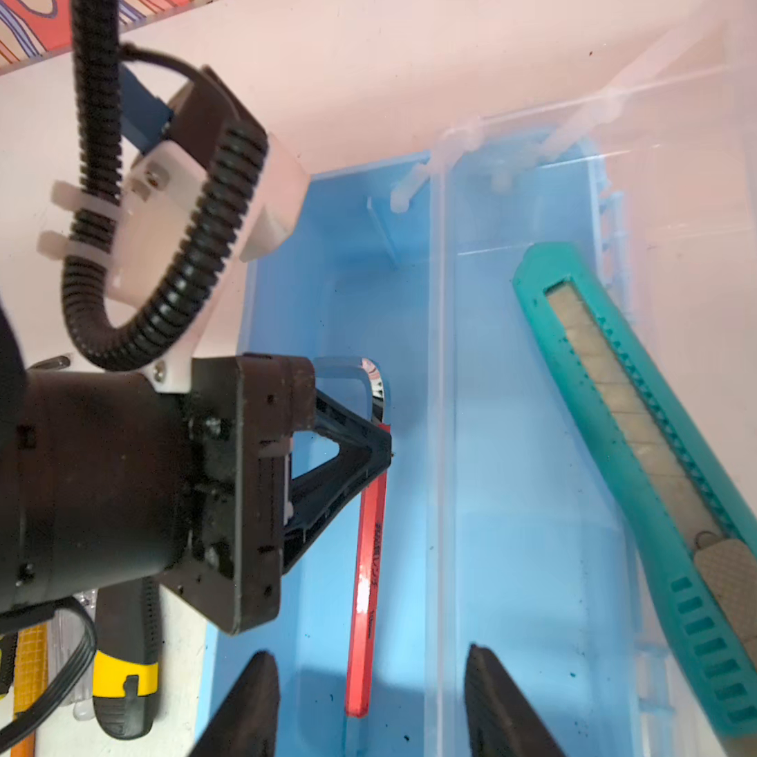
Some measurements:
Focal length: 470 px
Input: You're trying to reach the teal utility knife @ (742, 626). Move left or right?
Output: right
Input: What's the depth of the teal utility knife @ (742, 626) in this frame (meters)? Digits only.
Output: 0.119
